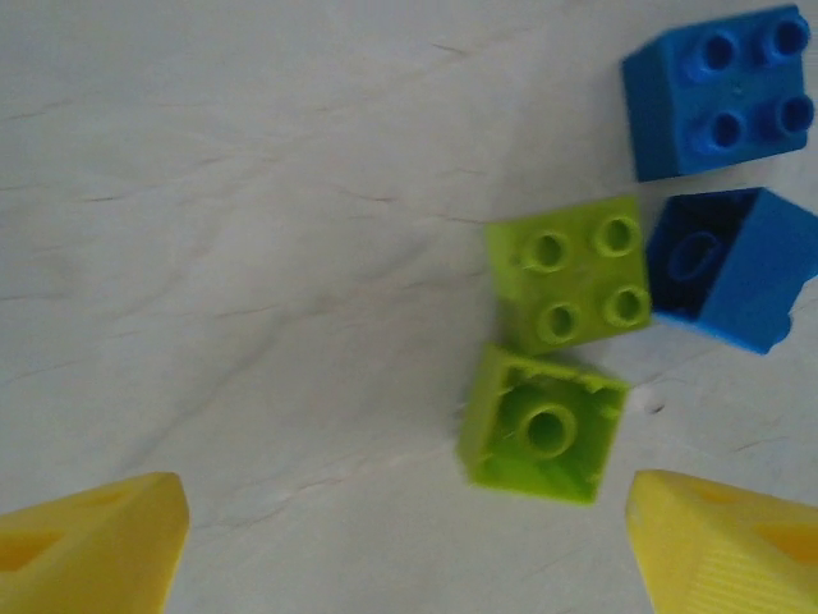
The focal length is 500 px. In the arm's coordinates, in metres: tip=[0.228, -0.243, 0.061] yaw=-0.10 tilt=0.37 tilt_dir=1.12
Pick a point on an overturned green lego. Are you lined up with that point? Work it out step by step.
Overturned green lego: pixel (543, 426)
Spot straight below the gripper: (383, 423)
Error right in the image ≈ 0.037 m
Error up in the image ≈ 0.004 m
Image right, in the arm's axes = (cos(yaw), sin(yaw)) = (cos(-0.10), sin(-0.10)) = (0.995, -0.100)
Image up, in the arm's axes = (-sin(yaw), cos(yaw)) = (0.100, 0.995)
Move = error right * image right + error up * image up = 0.037 * (0.995, -0.100) + 0.004 * (0.100, 0.995) = (0.037, 0.000) m
New position = tip + move = (0.228, -0.243) + (0.037, 0.000) = (0.265, -0.243) m
Length of the move = sqrt(0.037^2 + 0.000^2) = 0.037 m
Lined up (within 0.02 m)? 0.037 >= 0.02, so no
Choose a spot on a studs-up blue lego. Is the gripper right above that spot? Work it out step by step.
Studs-up blue lego: pixel (718, 87)
Spot straight below the gripper: (383, 423)
Error right in the image ≈ 0.072 m
Error up in the image ≈ 0.082 m
Image right, in the arm's axes = (cos(yaw), sin(yaw)) = (cos(-0.10), sin(-0.10)) = (0.995, -0.100)
Image up, in the arm's axes = (-sin(yaw), cos(yaw)) = (0.100, 0.995)
Move = error right * image right + error up * image up = 0.072 * (0.995, -0.100) + 0.082 * (0.100, 0.995) = (0.080, 0.074) m
New position = tip + move = (0.228, -0.243) + (0.080, 0.074) = (0.308, -0.169) m
Length of the move = sqrt(0.080^2 + 0.074^2) = 0.109 m
Lined up (within 0.02 m)? 0.109 >= 0.02, so no
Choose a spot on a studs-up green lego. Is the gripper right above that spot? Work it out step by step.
Studs-up green lego: pixel (571, 271)
Spot straight below the gripper: (383, 423)
Error right in the image ≈ 0.040 m
Error up in the image ≈ 0.041 m
Image right, in the arm's axes = (cos(yaw), sin(yaw)) = (cos(-0.10), sin(-0.10)) = (0.995, -0.100)
Image up, in the arm's axes = (-sin(yaw), cos(yaw)) = (0.100, 0.995)
Move = error right * image right + error up * image up = 0.040 * (0.995, -0.100) + 0.041 * (0.100, 0.995) = (0.044, 0.037) m
New position = tip + move = (0.228, -0.243) + (0.044, 0.037) = (0.272, -0.206) m
Length of the move = sqrt(0.044^2 + 0.037^2) = 0.057 m
Lined up (within 0.02 m)? 0.057 >= 0.02, so no
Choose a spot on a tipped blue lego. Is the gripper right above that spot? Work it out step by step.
Tipped blue lego: pixel (729, 265)
Spot straight below the gripper: (383, 423)
Error right in the image ≈ 0.070 m
Error up in the image ≈ 0.042 m
Image right, in the arm's axes = (cos(yaw), sin(yaw)) = (cos(-0.10), sin(-0.10)) = (0.995, -0.100)
Image up, in the arm's axes = (-sin(yaw), cos(yaw)) = (0.100, 0.995)
Move = error right * image right + error up * image up = 0.070 * (0.995, -0.100) + 0.042 * (0.100, 0.995) = (0.074, 0.035) m
New position = tip + move = (0.228, -0.243) + (0.074, 0.035) = (0.302, -0.208) m
Length of the move = sqrt(0.074^2 + 0.035^2) = 0.082 m
Lined up (within 0.02 m)? 0.082 >= 0.02, so no
